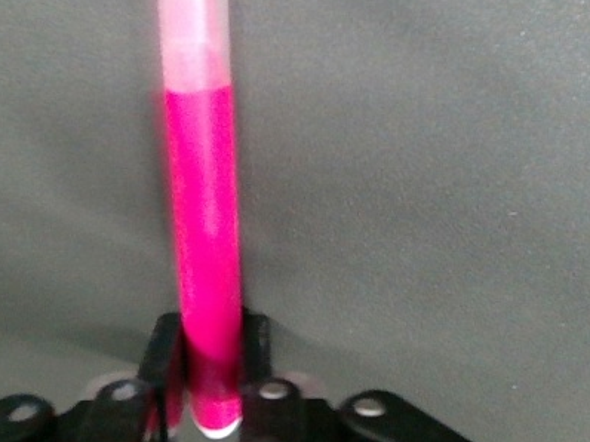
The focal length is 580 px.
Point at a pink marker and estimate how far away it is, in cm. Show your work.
Pixel: (197, 226)
Opposite edges: (168, 179), (237, 175)
Size in the image = sqrt((237 - 168)**2 + (179 - 175)**2) = 69 px
True size ~ 1.7 cm
Distance = focal length * true size / size in the image = 580 * 1.7 / 69 = 14.3 cm
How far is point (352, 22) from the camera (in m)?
0.13
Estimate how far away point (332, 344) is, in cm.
16.0
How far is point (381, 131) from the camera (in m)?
0.14
